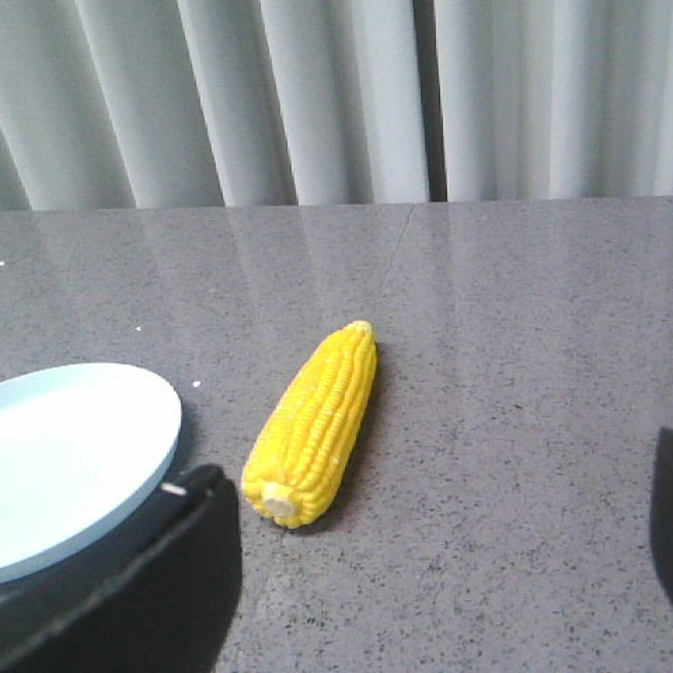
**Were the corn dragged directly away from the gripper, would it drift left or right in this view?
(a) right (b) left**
b

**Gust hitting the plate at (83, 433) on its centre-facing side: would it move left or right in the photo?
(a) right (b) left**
b

